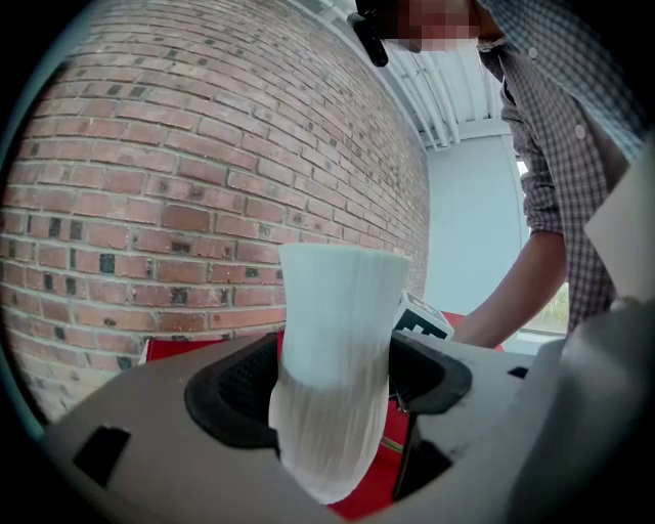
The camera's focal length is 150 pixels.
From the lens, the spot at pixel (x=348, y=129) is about 57.9 centimeters away.
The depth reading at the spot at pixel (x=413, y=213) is 120.6 centimeters.
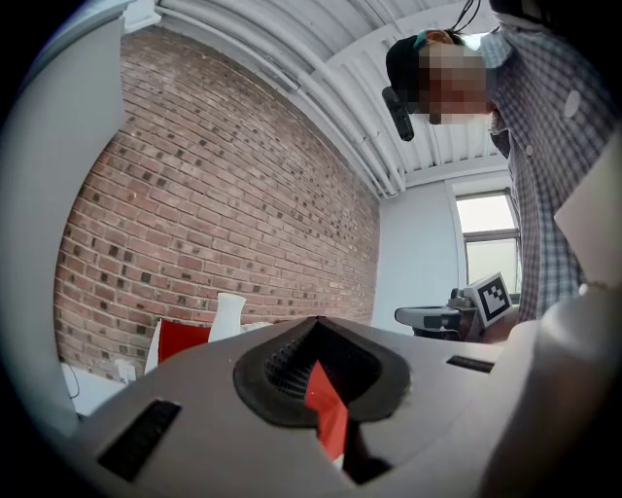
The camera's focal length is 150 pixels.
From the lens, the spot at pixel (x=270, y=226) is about 85.7 centimeters away.
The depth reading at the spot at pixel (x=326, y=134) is 132.2 centimeters.
